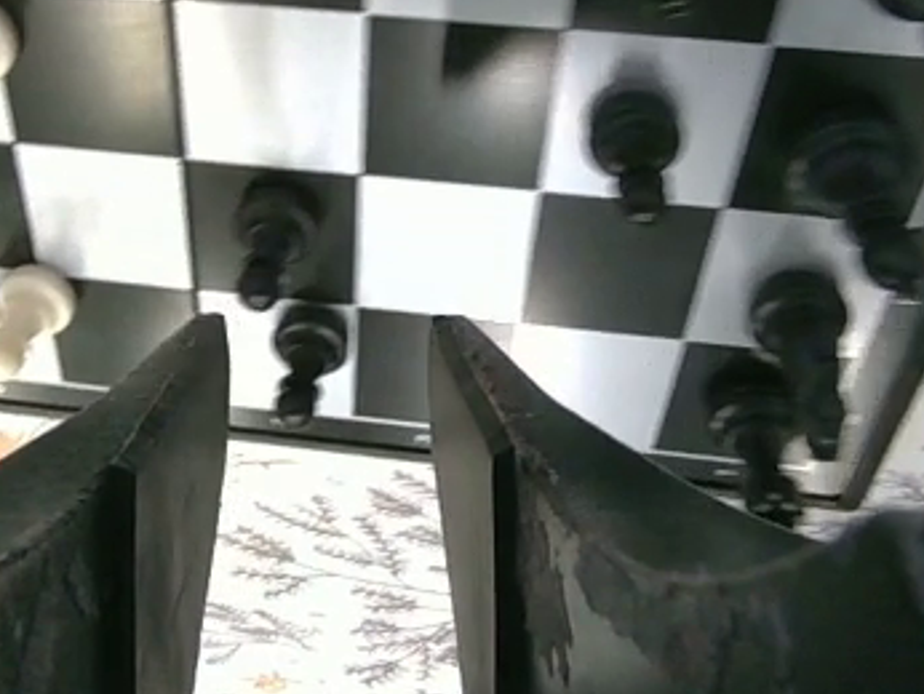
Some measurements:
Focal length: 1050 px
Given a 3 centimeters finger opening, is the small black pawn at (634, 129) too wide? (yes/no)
No

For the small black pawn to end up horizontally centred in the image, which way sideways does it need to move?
left

